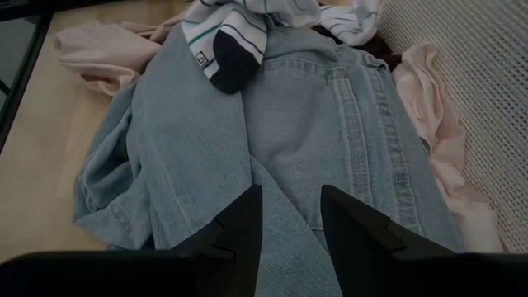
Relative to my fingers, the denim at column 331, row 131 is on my right.
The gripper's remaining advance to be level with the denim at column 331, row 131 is 98 millimeters.
